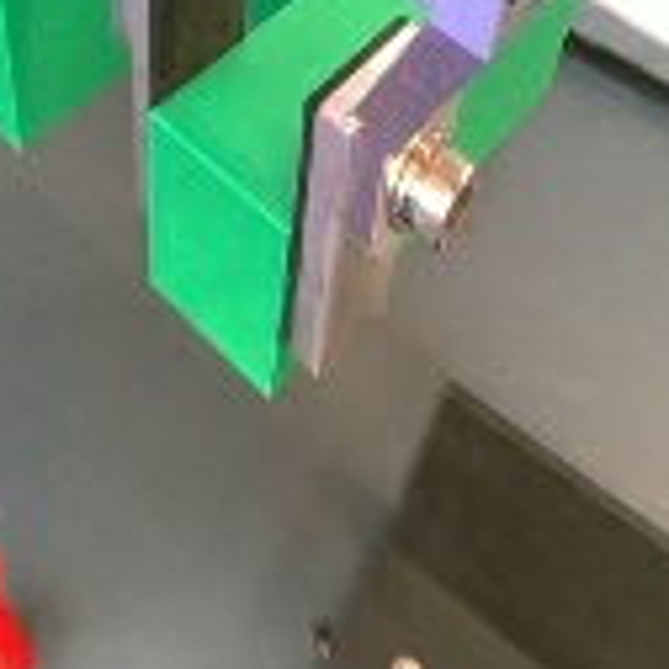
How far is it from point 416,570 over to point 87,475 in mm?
~104 mm

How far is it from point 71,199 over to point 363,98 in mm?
~207 mm

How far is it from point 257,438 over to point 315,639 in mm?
~53 mm

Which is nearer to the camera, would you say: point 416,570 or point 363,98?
The nearer one is point 363,98.

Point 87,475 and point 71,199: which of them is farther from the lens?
point 71,199

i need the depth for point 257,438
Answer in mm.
266 mm, roughly.

